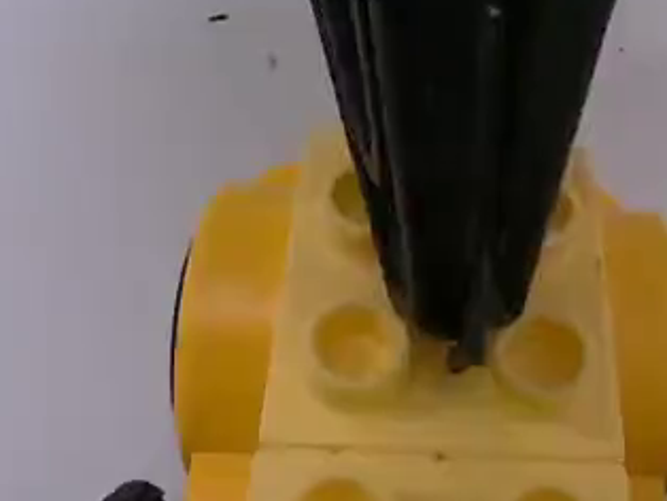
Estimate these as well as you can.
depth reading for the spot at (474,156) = 60 millimetres
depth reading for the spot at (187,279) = 90 millimetres
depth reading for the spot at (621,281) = 88 millimetres
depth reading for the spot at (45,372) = 120 millimetres
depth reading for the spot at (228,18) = 160 millimetres
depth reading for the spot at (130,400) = 117 millimetres
